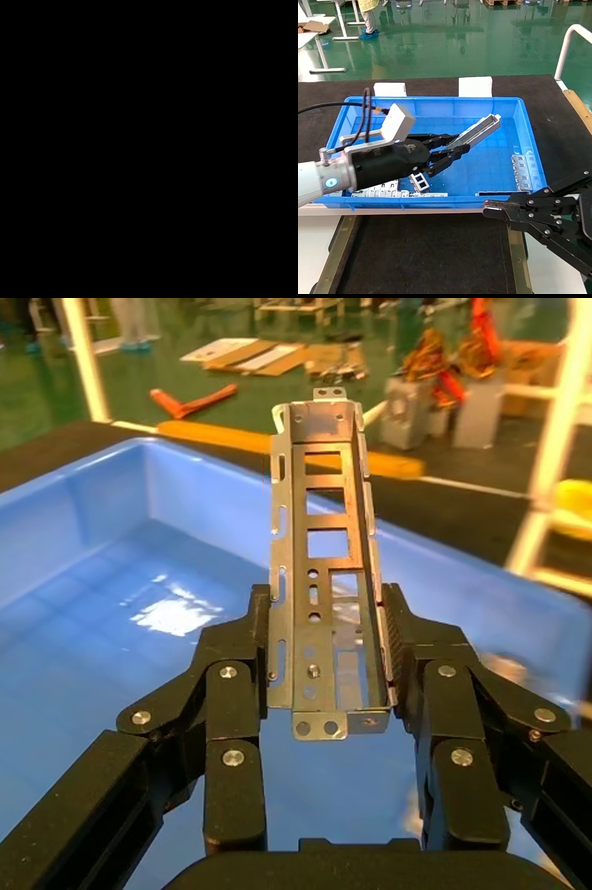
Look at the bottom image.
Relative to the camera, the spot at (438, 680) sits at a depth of 11.7 cm.
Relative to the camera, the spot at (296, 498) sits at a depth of 18.6 cm.
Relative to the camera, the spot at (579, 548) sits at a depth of 89.2 cm.
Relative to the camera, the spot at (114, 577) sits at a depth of 39.0 cm.
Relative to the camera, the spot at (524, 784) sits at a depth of 10.9 cm.
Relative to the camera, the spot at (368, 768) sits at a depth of 28.2 cm.
